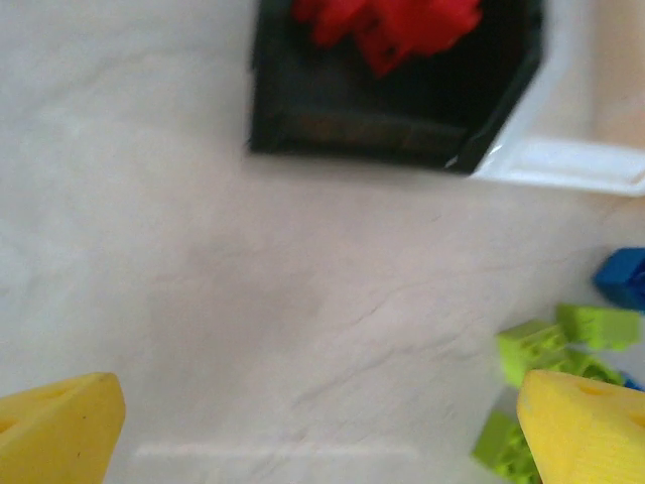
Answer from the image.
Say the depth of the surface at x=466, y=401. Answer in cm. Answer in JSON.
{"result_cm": 23.9}

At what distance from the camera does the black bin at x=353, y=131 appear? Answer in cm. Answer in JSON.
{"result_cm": 18.6}

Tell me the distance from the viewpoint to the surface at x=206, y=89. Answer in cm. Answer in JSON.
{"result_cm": 20.9}

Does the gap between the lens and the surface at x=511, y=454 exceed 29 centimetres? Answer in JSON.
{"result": false}

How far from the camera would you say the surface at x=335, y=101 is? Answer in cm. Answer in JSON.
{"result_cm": 22.3}

